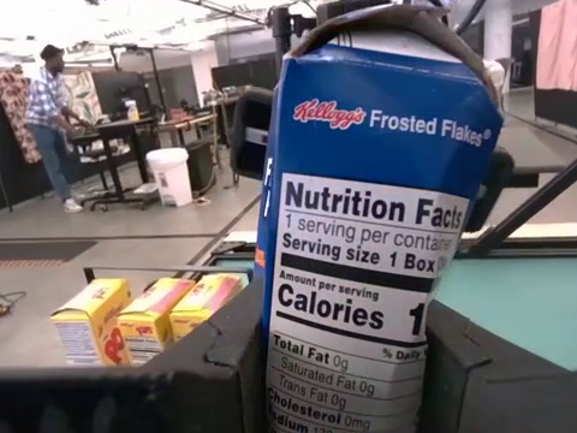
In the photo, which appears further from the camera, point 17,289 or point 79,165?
point 79,165

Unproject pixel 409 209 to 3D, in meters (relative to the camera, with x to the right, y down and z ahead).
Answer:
(0.021, -0.001, 0.068)

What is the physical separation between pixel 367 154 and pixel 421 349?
0.04 metres

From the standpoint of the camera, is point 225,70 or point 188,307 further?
point 225,70

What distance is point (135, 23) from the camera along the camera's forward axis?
513.8cm

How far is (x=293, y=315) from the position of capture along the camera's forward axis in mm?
76

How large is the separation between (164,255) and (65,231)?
1562 millimetres

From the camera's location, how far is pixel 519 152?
1.13 meters

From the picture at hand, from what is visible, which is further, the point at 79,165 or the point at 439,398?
the point at 79,165

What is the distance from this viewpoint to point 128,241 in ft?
11.60

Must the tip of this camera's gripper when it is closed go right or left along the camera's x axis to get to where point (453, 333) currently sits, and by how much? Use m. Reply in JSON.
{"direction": "right", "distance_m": 0.019}

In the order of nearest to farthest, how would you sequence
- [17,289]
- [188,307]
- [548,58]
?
[188,307], [17,289], [548,58]

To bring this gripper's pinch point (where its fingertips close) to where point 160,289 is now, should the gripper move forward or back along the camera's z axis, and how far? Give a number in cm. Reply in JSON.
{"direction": "forward", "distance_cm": 26.8}

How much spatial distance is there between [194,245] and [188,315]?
3.02 metres

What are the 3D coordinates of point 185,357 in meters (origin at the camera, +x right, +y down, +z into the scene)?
(-0.016, 0.022, 0.061)

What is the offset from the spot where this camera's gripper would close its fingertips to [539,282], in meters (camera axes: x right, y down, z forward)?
(0.374, 0.081, 0.480)

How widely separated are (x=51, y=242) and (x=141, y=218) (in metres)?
0.86

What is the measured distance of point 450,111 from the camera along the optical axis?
65 mm

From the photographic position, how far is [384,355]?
2.86 inches

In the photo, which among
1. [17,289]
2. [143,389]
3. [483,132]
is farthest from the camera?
[17,289]

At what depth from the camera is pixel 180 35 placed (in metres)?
5.23

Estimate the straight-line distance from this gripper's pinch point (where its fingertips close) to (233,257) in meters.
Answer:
0.72

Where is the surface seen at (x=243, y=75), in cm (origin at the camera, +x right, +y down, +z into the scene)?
(-62.0, -193.9, 536.2)

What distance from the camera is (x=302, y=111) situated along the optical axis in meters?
0.07

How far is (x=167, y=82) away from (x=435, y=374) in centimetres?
567.8

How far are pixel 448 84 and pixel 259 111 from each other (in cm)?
21.3

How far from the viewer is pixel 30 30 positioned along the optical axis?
506.5cm
